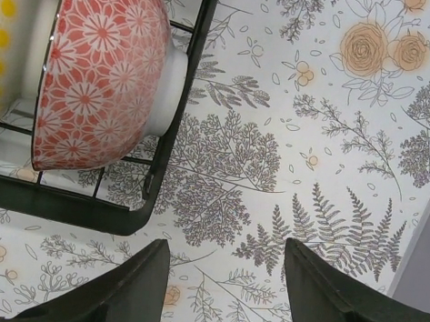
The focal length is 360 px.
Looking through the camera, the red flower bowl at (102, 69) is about 14 centimeters away.
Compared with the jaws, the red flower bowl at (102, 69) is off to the left.
